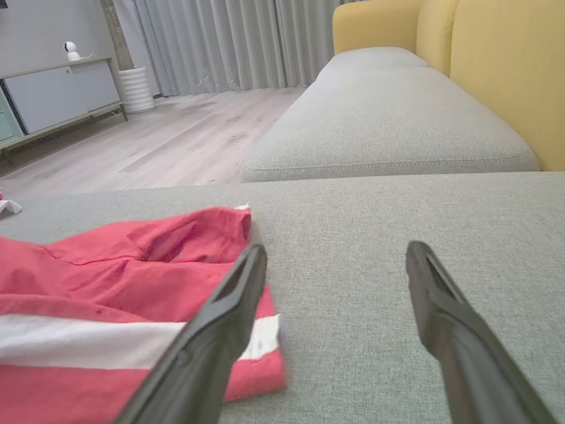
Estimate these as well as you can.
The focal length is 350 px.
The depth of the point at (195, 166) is 179 cm.
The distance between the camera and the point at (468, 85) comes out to 108 cm.
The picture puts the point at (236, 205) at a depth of 40 cm.
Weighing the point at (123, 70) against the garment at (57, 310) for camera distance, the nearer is the garment at (57, 310).
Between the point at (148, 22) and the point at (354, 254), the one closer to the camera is the point at (354, 254).
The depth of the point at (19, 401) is 20 cm.
